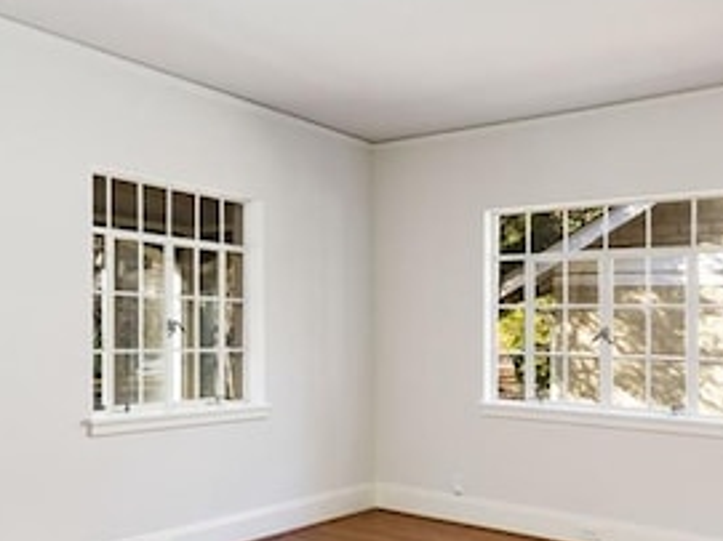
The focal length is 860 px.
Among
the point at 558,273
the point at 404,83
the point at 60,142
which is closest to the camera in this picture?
the point at 60,142

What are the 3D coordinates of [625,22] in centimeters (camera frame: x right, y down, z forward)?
(116, -114, 439)

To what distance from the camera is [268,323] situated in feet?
18.4

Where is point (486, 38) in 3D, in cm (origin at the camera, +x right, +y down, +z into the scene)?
(57, -113, 450)

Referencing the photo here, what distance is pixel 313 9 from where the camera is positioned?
397cm

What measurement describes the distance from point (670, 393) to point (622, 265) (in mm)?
830

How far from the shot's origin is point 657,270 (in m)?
5.80

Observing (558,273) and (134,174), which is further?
(558,273)

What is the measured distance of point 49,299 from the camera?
13.2 feet

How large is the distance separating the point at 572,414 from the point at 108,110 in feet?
11.4

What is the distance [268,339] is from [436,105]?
1.83 m

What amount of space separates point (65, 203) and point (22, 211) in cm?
28

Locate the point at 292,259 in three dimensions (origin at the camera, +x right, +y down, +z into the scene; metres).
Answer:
(-0.48, -0.07, 5.83)

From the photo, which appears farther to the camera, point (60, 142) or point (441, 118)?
point (441, 118)

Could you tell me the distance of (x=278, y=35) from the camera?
429 cm

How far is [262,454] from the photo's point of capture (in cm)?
547

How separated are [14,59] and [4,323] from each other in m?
1.27

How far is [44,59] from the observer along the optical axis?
160 inches

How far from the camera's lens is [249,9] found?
391 cm

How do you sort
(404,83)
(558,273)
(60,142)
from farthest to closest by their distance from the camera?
1. (558,273)
2. (404,83)
3. (60,142)

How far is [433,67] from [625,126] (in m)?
1.52

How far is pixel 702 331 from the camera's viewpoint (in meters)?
5.65
